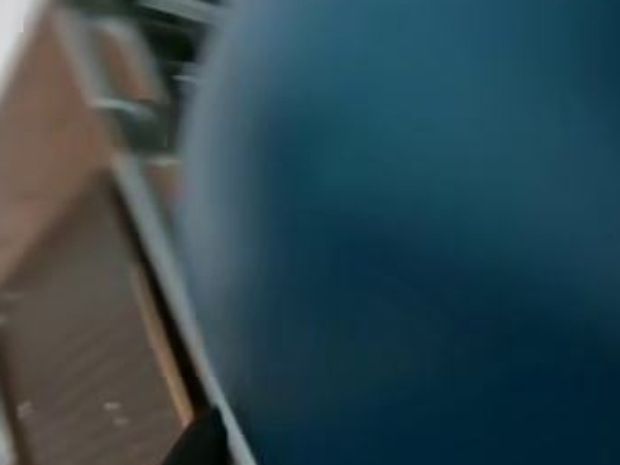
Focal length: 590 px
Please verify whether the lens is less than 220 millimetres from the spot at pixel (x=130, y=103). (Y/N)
N.
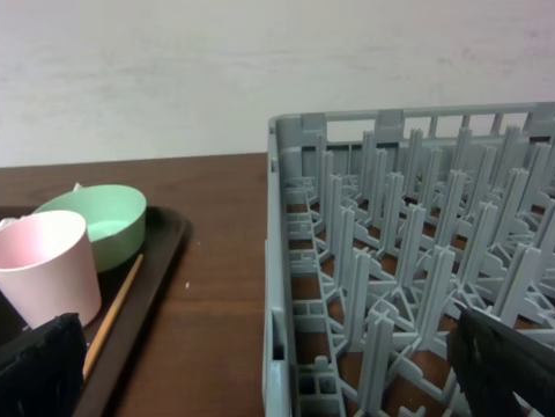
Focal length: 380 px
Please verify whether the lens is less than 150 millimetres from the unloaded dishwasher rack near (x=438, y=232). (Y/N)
N.
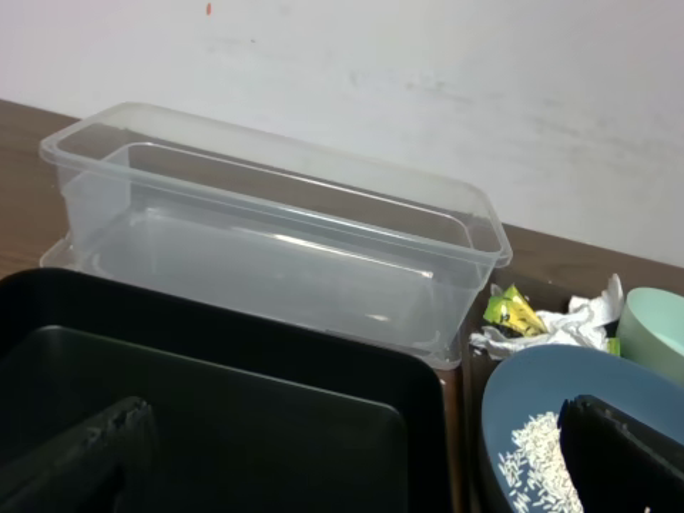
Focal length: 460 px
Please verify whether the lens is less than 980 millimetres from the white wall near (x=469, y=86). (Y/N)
Y.
